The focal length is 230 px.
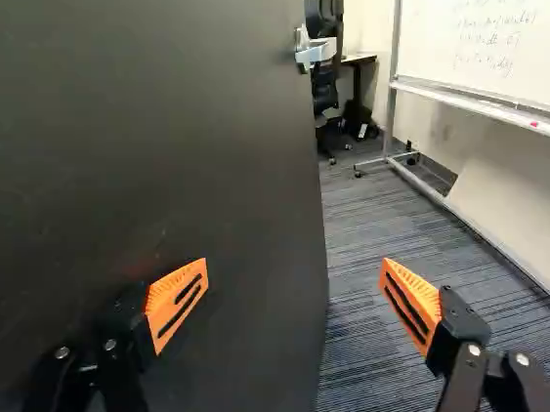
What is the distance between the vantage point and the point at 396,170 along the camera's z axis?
1926 mm

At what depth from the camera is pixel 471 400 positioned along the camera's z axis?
7.8cm

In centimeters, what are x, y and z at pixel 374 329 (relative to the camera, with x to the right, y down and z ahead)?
(42.3, 52.4, 95.0)

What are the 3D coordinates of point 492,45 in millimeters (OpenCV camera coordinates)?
(843, -624, 858)

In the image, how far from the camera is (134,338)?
0.112 m

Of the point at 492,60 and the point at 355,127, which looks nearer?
the point at 492,60

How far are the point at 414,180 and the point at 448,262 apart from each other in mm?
661

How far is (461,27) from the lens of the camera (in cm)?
98.4

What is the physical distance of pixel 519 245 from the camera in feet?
3.246

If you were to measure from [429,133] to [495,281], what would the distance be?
1212 mm

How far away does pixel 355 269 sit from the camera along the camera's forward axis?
1214 millimetres

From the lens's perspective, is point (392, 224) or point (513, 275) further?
point (392, 224)

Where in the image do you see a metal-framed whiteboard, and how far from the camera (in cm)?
(513,38), 77.4 cm

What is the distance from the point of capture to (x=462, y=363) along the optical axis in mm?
91

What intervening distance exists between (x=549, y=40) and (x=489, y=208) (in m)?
0.752

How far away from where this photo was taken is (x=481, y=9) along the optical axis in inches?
34.44

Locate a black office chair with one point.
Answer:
[326, 90]

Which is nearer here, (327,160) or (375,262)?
(375,262)

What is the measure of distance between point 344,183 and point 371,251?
0.781 metres
